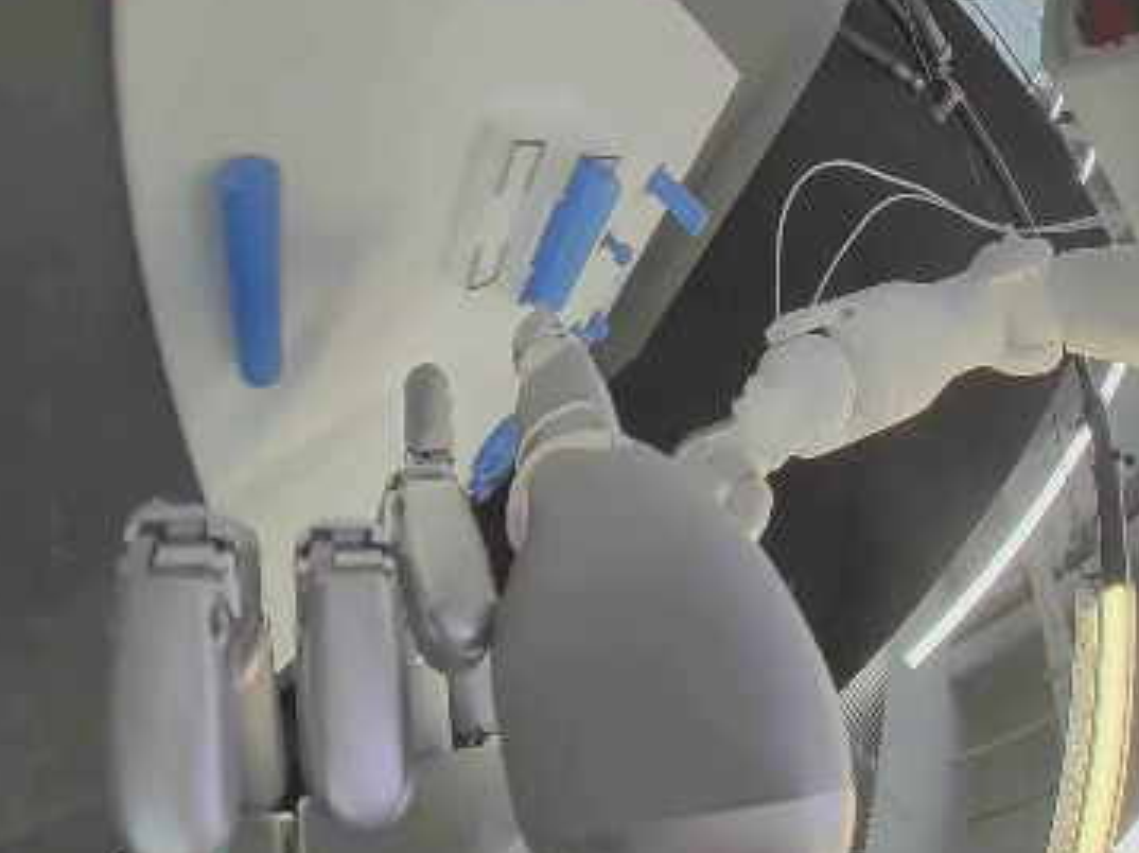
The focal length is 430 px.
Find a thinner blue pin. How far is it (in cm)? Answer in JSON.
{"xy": [249, 186], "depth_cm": 7.1}
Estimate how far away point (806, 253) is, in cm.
59.3
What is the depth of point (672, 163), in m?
0.281
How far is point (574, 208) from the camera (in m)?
0.166
